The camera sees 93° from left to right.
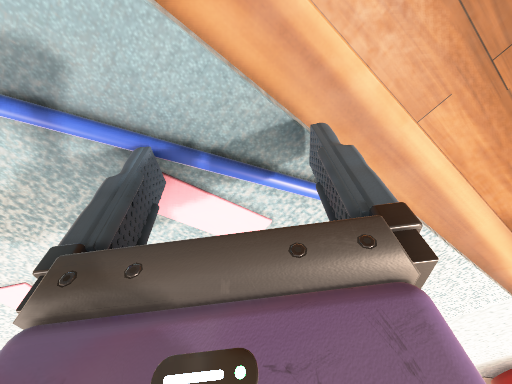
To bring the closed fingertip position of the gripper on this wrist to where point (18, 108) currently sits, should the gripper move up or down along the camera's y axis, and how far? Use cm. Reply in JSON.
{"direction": "up", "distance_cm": 2.2}

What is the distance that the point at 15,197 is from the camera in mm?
178

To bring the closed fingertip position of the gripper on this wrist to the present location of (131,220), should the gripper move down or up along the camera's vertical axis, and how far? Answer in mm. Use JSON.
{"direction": "down", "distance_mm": 36}

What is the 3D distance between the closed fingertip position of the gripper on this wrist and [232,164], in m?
0.011

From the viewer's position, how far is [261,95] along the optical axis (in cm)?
14.3

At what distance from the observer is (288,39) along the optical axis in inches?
5.44

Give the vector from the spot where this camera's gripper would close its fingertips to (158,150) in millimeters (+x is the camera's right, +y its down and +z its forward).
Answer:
(-46, -3, -3)

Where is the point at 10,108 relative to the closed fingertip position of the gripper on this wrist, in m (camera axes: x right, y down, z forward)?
(-0.117, -0.022, -0.022)

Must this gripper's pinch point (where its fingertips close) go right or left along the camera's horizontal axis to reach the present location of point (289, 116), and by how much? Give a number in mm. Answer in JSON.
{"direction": "right", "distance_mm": 35}

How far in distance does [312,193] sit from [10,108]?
0.608ft

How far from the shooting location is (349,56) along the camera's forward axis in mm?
146

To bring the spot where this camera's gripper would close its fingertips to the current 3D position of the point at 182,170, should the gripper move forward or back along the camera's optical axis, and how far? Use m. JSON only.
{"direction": "forward", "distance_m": 0.021}

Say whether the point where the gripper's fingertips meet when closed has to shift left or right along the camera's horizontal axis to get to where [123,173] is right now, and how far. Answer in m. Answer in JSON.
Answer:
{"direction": "left", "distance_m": 0.052}

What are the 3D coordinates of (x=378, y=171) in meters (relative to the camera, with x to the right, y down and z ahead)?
(0.102, -0.017, 0.201)

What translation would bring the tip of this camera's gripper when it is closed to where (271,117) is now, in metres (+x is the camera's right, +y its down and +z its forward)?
(0.024, -0.024, 0.000)

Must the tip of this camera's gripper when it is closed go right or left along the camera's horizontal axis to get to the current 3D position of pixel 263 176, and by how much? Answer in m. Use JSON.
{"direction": "right", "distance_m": 0.019}

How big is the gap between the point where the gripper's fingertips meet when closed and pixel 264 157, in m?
0.027

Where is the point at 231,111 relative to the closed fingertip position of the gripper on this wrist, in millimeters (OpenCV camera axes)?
(-1, -26, -4)

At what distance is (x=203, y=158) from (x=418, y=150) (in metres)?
0.166
